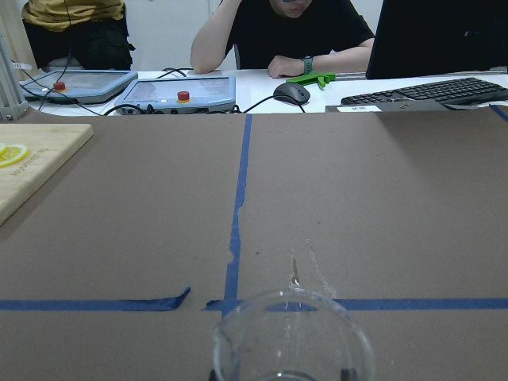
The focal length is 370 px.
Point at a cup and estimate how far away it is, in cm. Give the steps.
Pixel: (290, 333)
Edges: (213, 334), (363, 334)
Apparent size = 363 - 213 = 150 px
Physical size ≈ 10.3 cm
Depth = focal length × physical size / apparent size = 370 × 10.3 / 150 = 25.4 cm
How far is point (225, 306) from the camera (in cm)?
27.7
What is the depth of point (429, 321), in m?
0.263
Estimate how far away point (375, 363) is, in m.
0.236
